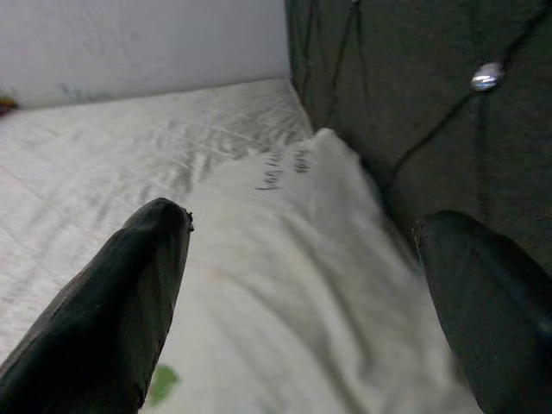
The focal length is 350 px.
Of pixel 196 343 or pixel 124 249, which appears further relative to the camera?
pixel 196 343

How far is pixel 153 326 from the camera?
75 mm

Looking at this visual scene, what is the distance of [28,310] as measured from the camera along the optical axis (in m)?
0.542

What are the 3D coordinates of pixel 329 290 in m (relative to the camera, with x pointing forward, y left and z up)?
(0.303, -0.046, -0.073)

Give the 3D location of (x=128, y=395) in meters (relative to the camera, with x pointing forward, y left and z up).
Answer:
(0.066, 0.028, -0.036)

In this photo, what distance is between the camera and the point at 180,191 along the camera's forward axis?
765mm

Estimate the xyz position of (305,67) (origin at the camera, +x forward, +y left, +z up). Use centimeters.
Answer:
(89.9, -7.6, 35.1)

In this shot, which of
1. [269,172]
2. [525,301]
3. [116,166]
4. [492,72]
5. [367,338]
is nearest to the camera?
[525,301]

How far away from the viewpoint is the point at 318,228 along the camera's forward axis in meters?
0.366

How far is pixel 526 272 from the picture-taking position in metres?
0.067

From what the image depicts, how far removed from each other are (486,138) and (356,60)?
0.292 metres

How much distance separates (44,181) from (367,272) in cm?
84.6

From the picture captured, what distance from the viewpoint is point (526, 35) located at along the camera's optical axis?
20.1 centimetres

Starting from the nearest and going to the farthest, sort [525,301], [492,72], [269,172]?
[525,301] → [492,72] → [269,172]

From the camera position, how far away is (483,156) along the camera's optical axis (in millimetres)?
250

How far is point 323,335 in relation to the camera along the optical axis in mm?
274

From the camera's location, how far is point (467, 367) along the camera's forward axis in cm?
8.1

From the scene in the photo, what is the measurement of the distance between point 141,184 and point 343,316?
25.59 inches

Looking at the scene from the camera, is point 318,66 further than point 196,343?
Yes

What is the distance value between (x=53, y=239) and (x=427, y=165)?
0.673 m

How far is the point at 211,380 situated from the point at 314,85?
0.696 metres

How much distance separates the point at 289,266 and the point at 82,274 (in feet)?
0.893

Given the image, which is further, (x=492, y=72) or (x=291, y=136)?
(x=291, y=136)
